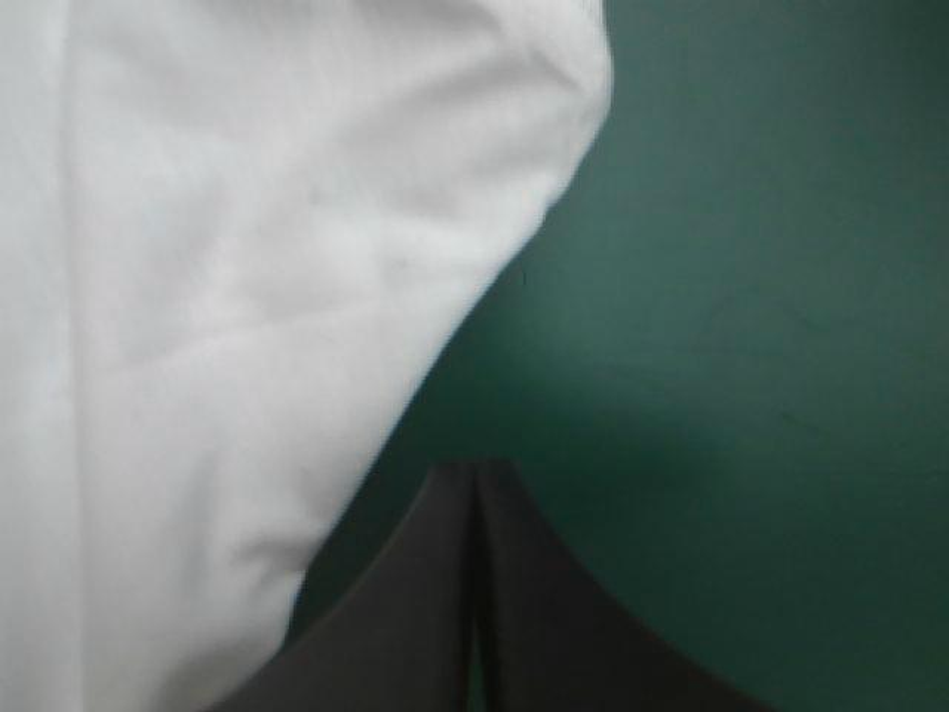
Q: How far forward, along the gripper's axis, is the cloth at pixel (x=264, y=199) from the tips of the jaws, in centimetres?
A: 3.3
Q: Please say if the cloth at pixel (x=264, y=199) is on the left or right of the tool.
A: left
